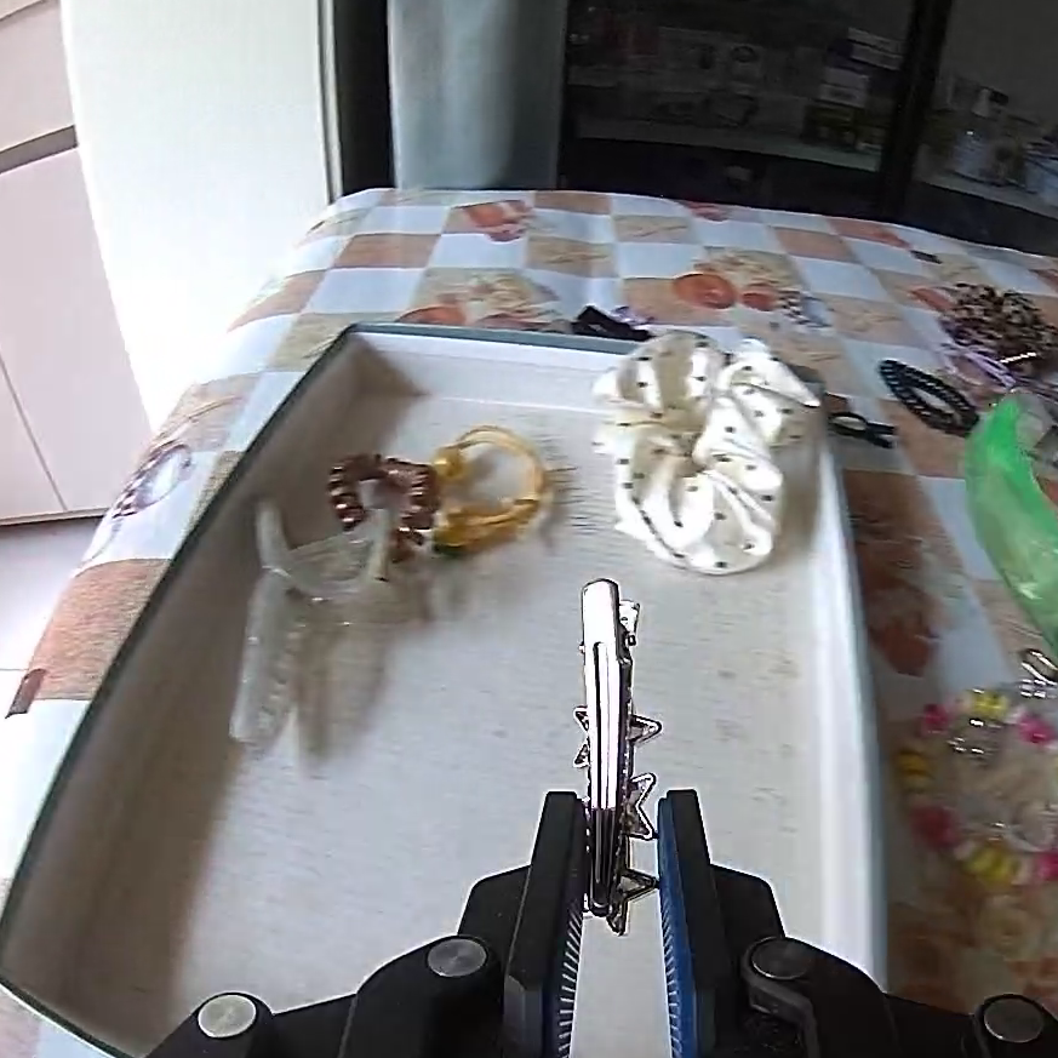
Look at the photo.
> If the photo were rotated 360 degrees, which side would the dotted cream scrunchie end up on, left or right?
right
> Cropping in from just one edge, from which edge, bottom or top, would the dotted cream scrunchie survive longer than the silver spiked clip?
bottom
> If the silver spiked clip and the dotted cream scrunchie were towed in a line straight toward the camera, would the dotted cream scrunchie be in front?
no
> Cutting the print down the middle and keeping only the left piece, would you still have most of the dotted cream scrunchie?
no
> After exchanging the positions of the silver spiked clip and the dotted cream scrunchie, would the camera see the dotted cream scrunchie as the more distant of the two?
no
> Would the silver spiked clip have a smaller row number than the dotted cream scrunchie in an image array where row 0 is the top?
no
